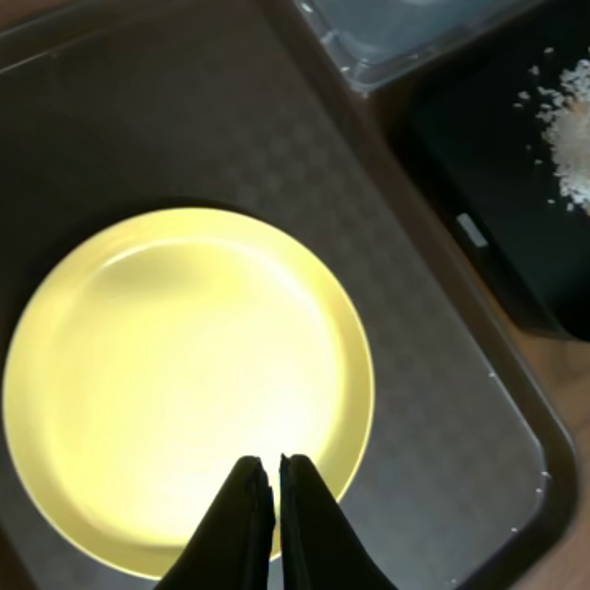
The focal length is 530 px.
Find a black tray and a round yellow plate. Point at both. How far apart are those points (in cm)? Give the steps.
Black tray: at (572, 267), depth ≈ 34.9 cm
Round yellow plate: at (189, 366), depth ≈ 28.9 cm
Gap across the image ≈ 25.0 cm
Depth gap = 34.9 - 28.9 = 6.0 cm
Straight-line distance = √(gap across the image² + depth gap²) = √(25.0² + 6.0²) = 25.7 cm
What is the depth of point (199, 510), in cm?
27.8
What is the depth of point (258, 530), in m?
0.072
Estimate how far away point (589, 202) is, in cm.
35.8
